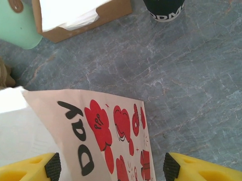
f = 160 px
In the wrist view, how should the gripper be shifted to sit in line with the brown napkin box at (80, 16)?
Left: 0.064 m, up: 0.079 m.
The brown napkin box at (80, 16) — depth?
~0.334 m.
